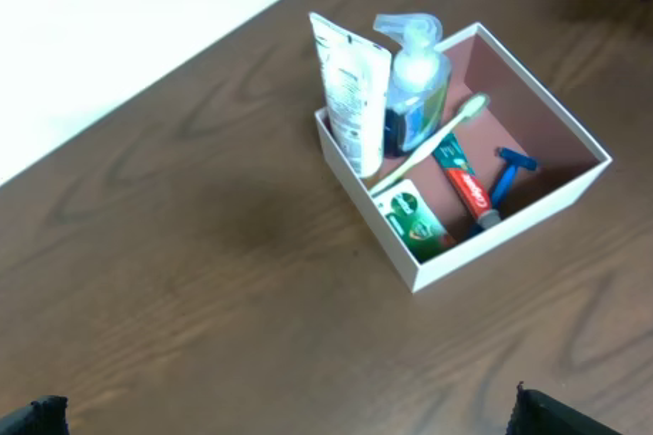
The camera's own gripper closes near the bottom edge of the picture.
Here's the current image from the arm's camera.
Query: Should the TCP slide left or right to align with the white bottle seen at (420, 80)?
Result: Right.
Query: If the gripper moves 510 mm in the direction it points, is it still short of the white bottle seen at (420, 80), or not? Write 1 for yes and 0 for no.
Result: 0
